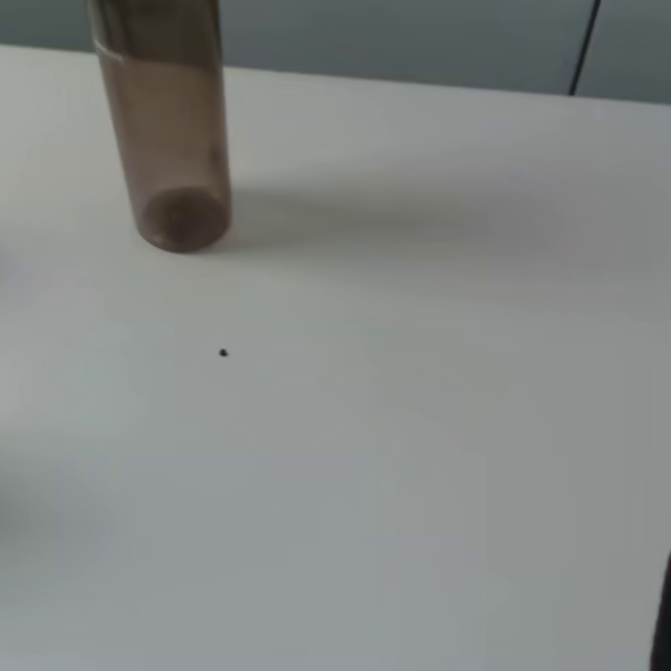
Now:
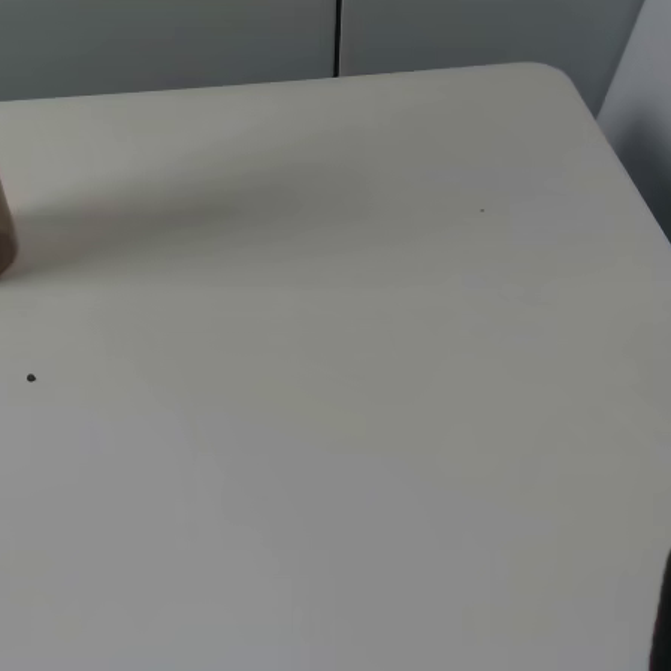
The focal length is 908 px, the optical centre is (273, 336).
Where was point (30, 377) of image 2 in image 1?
[222, 351]
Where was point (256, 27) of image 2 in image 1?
[502, 27]
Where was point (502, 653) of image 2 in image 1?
out of view
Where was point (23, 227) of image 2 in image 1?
[239, 201]
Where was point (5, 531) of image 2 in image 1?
[176, 495]
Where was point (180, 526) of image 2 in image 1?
[338, 532]
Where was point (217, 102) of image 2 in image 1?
[448, 102]
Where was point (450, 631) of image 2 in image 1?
out of view
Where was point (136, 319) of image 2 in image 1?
[330, 313]
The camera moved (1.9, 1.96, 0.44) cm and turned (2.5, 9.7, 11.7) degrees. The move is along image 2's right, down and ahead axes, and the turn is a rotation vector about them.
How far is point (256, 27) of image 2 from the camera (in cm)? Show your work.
In image 1: (502, 27)
Lens distortion: small
Without the rotation = (502, 27) rotated by (-2.5, -9.7, -11.7) degrees = (282, 54)
Parallax in y = 54 - 27 = 27 px
Pixels from centre = 54 - 336 = -282 px
Depth = (focal length * move down - pixels from centre * move ahead) / parallax = (908 * 1.96 - (-282) * 0.44) / 27 = (1779.68 - (-124.08)) / 27 = 1903.76 / 27 = 70.5 cm
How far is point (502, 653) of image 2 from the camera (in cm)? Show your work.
In image 1: out of view, so can't triangulate
Estimated depth ~ 33.1 cm
